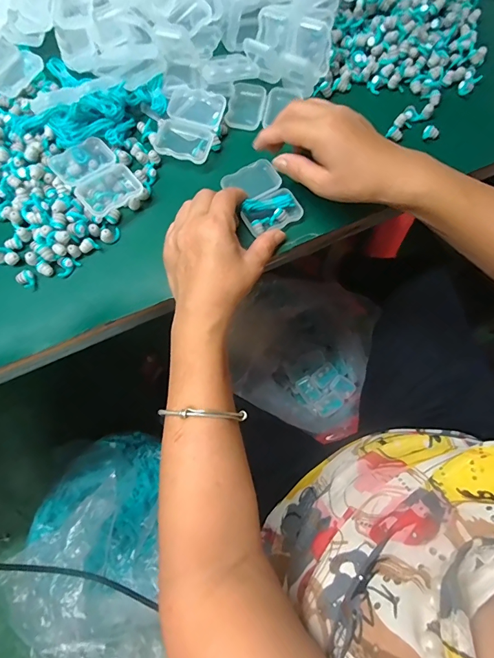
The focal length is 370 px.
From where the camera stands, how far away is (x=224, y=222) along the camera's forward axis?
30.4 centimetres

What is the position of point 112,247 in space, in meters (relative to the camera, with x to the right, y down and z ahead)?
(-0.131, -0.080, 0.362)

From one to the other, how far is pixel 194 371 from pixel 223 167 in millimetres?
228

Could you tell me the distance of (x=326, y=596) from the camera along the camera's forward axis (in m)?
0.247

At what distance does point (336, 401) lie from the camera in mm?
774

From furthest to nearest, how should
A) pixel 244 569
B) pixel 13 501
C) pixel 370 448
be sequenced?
pixel 13 501, pixel 370 448, pixel 244 569

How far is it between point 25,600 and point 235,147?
2.325 ft

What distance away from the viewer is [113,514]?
66.7 centimetres

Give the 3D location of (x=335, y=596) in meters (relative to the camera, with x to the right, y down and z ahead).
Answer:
(0.058, 0.173, 0.240)

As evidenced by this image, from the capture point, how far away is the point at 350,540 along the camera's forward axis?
27.4cm

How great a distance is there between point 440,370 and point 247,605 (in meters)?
0.436

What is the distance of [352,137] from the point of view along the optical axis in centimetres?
29.6

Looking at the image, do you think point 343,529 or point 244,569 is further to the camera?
point 343,529

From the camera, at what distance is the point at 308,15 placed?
365 millimetres

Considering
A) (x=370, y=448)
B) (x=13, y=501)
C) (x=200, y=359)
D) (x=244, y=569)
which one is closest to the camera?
(x=244, y=569)

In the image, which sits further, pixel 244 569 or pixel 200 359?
pixel 200 359

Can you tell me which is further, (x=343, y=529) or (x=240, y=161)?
(x=240, y=161)

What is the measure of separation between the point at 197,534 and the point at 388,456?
21.2 cm

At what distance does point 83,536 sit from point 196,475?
0.489m

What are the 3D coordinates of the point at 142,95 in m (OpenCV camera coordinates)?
(-0.107, -0.240, 0.381)

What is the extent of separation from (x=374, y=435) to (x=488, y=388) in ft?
0.671

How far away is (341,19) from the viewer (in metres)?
0.407

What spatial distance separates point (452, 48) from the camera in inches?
16.48
